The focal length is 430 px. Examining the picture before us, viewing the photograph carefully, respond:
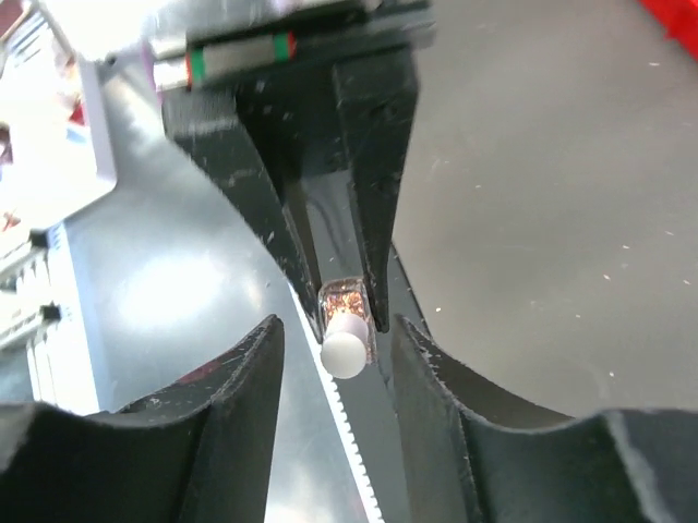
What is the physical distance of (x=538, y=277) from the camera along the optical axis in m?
0.399

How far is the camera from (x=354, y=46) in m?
0.113

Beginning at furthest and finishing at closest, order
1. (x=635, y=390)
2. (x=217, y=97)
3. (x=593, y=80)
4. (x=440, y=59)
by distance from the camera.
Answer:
(x=440, y=59)
(x=593, y=80)
(x=635, y=390)
(x=217, y=97)

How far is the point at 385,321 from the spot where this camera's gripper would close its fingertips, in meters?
0.048

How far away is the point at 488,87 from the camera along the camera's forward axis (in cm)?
43.8

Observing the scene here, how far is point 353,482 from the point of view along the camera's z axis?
43.8 centimetres

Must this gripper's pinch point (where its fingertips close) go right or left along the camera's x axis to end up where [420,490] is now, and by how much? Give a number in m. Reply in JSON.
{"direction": "right", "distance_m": 0.018}

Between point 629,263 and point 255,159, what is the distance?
369mm

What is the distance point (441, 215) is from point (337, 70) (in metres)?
0.343

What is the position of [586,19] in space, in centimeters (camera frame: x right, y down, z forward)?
(23.0, -23.9, 41.0)

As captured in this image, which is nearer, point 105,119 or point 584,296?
point 584,296

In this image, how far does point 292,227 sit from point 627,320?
34.2 cm

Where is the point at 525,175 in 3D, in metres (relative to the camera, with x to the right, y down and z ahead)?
(0.172, -0.087, 0.414)

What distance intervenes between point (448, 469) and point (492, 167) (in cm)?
40.7

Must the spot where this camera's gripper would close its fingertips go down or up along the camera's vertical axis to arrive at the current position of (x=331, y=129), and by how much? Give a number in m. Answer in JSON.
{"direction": "up", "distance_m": 0.069}

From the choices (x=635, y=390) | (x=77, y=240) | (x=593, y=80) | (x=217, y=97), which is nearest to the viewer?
(x=217, y=97)

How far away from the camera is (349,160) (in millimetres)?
135

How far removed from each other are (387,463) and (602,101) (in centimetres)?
40.5

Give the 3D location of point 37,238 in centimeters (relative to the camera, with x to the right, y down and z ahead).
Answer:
(-48.4, -4.2, 65.7)

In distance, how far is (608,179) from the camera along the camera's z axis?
38.6cm

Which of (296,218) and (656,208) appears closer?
(296,218)

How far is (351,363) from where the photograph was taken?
0.140 metres

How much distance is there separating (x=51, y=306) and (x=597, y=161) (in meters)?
0.731

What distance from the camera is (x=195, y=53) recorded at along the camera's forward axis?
0.114m

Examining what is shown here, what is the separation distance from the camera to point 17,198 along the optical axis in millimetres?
646

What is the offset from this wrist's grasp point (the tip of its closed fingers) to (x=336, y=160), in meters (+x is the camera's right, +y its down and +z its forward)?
(-0.002, -0.066, 0.037)

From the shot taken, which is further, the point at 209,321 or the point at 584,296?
the point at 209,321
